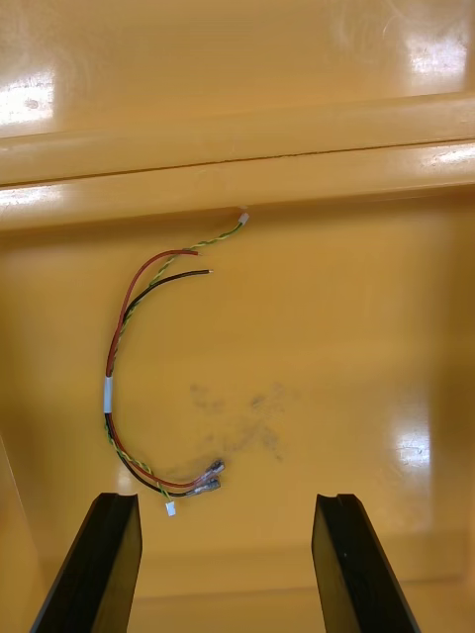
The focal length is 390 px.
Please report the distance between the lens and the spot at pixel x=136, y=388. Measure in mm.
232mm.
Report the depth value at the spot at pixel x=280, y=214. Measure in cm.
20.4cm.
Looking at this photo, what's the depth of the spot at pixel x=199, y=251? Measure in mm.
209mm.
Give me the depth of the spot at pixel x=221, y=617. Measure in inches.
10.7in.
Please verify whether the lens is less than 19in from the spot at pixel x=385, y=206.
Yes.
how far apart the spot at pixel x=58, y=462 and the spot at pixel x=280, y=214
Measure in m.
0.203m.
